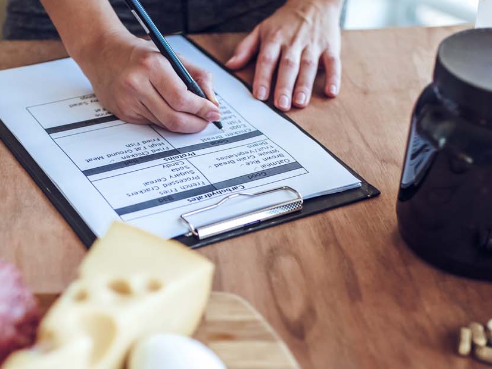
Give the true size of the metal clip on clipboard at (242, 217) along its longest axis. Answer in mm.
roughly 97 millimetres

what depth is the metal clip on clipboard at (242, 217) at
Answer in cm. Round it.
roughly 96 centimetres

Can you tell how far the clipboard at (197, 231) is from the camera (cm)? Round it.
roughly 94 centimetres

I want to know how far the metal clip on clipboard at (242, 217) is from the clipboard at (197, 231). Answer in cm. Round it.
roughly 4 centimetres

